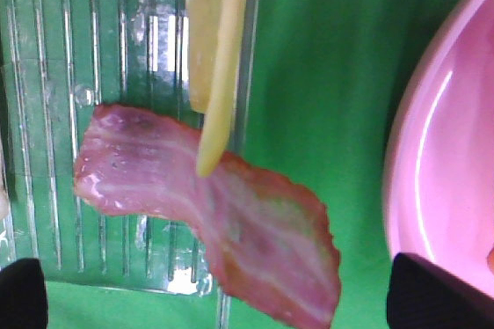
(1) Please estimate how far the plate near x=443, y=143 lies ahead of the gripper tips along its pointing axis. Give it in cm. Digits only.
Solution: 5.9
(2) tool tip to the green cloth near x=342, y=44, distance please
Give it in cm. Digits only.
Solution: 10.3
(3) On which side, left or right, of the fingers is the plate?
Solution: right
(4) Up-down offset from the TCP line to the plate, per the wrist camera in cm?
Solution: 2.3 up
